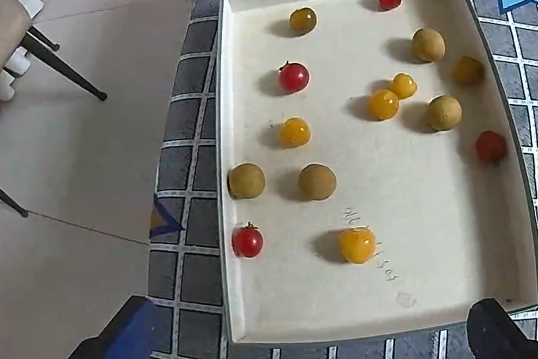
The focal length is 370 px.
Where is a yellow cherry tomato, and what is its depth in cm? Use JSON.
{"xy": [382, 103], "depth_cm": 26.0}
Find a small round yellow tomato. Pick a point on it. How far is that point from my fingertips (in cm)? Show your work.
Where the fingertips would meet: pixel (310, 288), depth ~ 13.1 cm
Small round yellow tomato: pixel (359, 244), depth ~ 23.7 cm
Forward = object depth - fingertip depth = 23.7 - 13.1 = 10.6 cm
Right of the fingertips ~ 3.1 cm
Down from the fingertips ~ -0.1 cm
Straight-line distance = sqrt(forward**2 + right**2 + down**2) = sqrt(10.6**2 + 3.1**2 + (-0.1)**2) = 11.0 cm
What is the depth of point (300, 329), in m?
0.245
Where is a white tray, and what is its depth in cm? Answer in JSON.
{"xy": [452, 222], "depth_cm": 25.1}
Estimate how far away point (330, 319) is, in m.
0.245
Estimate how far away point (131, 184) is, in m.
0.890
